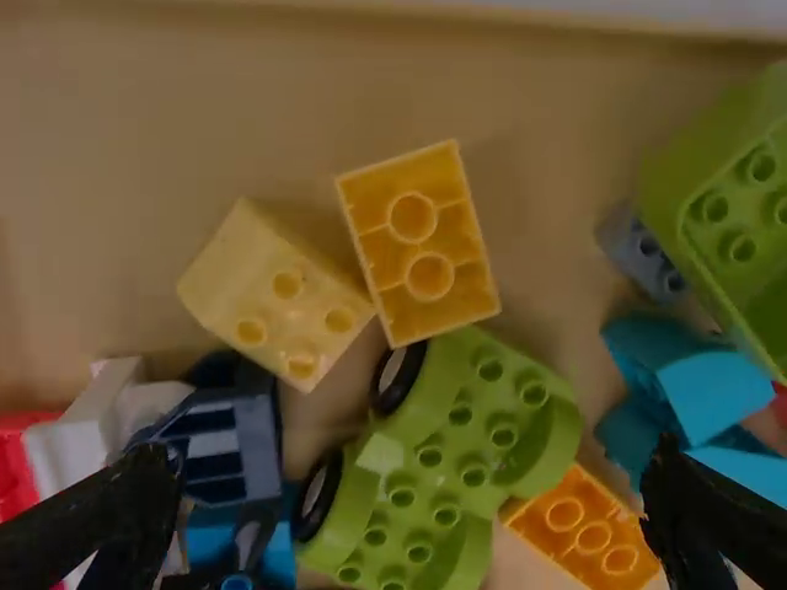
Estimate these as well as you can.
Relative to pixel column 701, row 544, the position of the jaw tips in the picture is higher.
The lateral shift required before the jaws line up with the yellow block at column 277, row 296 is 3 cm to the left.
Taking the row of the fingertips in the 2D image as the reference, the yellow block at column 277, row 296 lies above it.
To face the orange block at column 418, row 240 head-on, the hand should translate 0 cm to the right and 3 cm up.
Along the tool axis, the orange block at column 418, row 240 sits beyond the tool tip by 5 cm.
